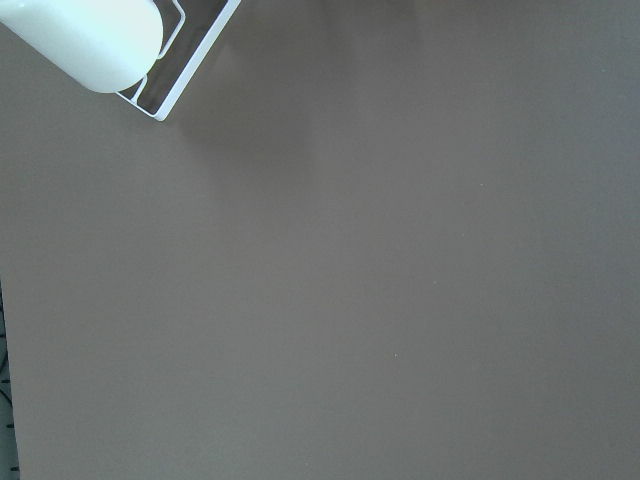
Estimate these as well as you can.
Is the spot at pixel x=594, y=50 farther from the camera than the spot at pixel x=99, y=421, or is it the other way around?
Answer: The spot at pixel x=99, y=421.
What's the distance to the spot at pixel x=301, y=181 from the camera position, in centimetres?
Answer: 37.8 centimeters.
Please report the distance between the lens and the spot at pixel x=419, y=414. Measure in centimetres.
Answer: 36.1 centimeters.
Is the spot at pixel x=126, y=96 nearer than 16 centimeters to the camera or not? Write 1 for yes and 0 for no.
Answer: 0
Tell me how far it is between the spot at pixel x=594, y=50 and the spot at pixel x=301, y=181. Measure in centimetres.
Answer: 24.2 centimeters.
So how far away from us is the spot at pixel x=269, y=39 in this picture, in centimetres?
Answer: 38.4 centimeters.
